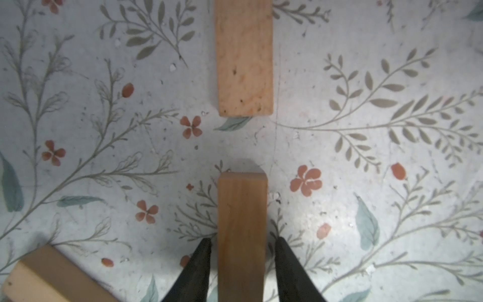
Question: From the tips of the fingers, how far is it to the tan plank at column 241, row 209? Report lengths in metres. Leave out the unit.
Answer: 0.028

